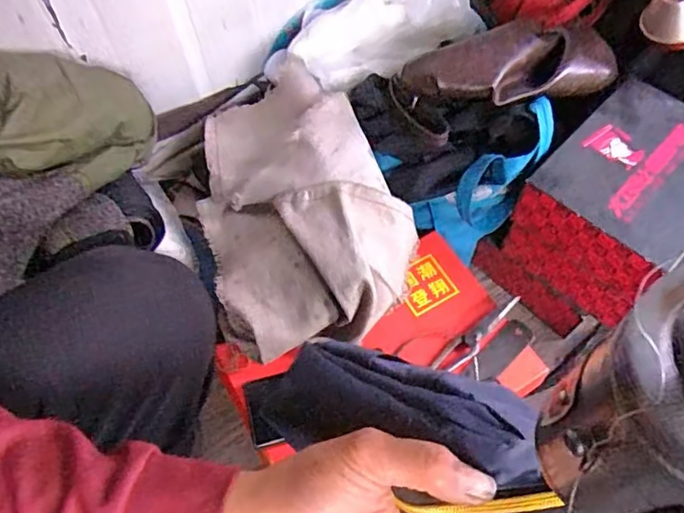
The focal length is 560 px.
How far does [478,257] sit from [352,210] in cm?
22.7

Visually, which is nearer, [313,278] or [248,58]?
[313,278]

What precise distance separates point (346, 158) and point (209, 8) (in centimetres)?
23.4

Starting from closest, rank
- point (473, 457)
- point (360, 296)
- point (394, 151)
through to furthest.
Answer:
1. point (473, 457)
2. point (360, 296)
3. point (394, 151)

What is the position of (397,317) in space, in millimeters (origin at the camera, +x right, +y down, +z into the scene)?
(62, 68, 625)

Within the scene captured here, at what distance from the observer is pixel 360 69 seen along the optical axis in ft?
2.21

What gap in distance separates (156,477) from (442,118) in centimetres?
47.6

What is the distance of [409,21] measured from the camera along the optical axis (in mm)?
677

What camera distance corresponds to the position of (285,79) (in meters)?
0.66

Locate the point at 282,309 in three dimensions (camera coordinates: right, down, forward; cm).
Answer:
(-6.2, 5.4, 57.5)

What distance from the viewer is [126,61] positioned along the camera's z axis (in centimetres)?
61.2

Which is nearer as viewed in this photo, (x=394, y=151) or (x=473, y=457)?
(x=473, y=457)

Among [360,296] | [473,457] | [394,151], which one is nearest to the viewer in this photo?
[473,457]

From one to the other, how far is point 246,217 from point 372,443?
413mm

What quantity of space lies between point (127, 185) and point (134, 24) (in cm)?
17.0

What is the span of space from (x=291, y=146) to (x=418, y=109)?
0.487 feet

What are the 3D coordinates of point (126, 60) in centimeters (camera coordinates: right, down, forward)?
(-23.9, -21.7, 61.2)

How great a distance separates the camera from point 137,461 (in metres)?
0.29

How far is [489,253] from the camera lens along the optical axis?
0.72 meters

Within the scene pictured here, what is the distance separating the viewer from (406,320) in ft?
2.05

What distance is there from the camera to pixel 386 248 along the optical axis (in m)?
0.61

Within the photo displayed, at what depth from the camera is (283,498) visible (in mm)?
266
